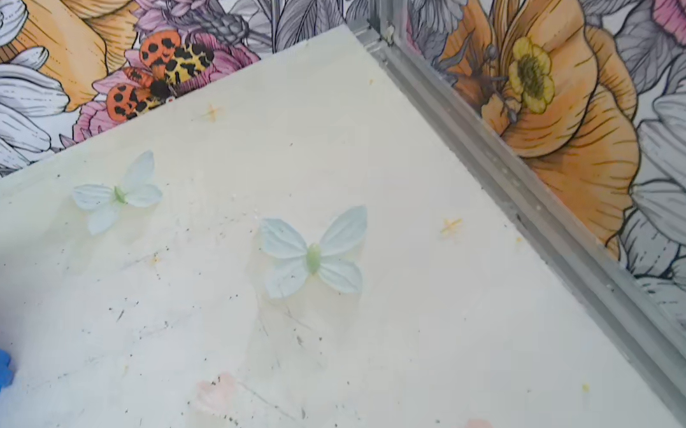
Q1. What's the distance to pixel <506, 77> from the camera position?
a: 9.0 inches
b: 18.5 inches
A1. b: 18.5 inches

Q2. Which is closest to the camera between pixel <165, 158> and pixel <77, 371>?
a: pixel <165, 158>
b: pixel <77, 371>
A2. b: pixel <77, 371>

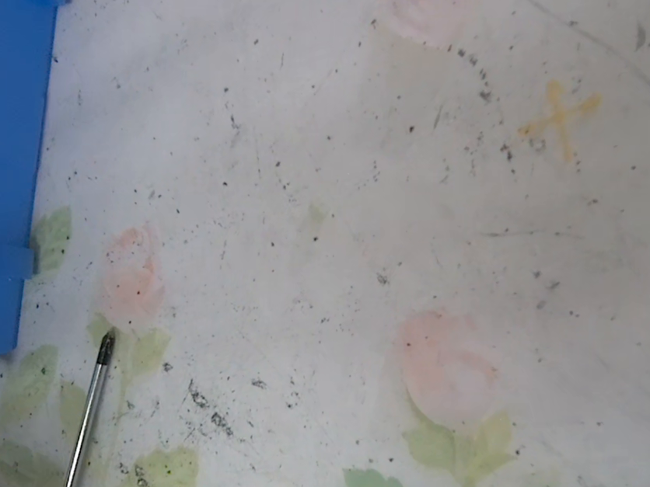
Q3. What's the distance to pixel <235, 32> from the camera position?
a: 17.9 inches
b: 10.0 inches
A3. b: 10.0 inches

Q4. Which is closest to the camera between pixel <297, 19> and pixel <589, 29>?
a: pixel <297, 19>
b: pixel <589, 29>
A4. b: pixel <589, 29>

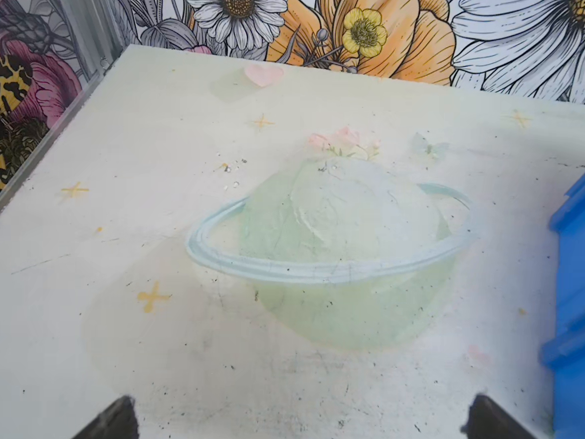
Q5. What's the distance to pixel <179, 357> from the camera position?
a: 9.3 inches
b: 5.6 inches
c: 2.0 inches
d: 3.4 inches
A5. a: 9.3 inches

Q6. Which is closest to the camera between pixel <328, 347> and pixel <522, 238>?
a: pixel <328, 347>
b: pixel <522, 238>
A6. a: pixel <328, 347>

